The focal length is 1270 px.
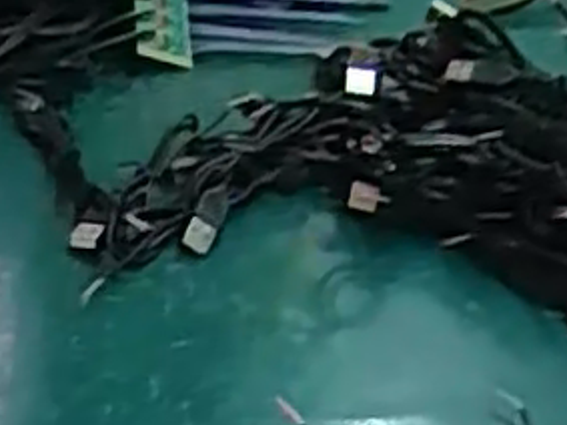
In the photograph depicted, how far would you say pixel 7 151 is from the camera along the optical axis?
590 millimetres

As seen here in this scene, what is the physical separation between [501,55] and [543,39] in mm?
168

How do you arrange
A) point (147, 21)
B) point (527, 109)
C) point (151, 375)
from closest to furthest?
1. point (151, 375)
2. point (527, 109)
3. point (147, 21)

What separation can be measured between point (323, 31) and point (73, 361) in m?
0.270

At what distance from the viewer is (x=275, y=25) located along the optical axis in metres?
0.688

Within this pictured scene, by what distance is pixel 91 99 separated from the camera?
626 millimetres

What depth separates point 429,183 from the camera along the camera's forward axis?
0.551 meters

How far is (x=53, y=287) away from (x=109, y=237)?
1.36 inches

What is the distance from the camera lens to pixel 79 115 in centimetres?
61.2

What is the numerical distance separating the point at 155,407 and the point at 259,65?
0.827 feet

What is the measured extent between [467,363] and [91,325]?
0.488 ft

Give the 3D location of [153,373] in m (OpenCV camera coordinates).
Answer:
(-0.049, 0.061, 0.476)

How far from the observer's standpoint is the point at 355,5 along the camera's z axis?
0.701 meters

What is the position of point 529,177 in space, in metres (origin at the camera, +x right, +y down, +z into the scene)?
(0.104, -0.015, 0.540)

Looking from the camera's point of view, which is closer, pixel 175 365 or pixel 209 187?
pixel 175 365

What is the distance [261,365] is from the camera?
48.8 cm

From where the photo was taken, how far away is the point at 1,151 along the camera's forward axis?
0.589 m

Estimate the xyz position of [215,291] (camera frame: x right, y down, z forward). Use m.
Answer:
(-0.028, 0.032, 0.520)

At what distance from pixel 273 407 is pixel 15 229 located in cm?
14.7

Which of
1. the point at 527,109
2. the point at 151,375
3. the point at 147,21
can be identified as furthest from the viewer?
the point at 147,21

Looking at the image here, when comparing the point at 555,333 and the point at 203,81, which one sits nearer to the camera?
the point at 555,333

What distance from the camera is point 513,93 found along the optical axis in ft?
1.804

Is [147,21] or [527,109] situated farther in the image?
[147,21]
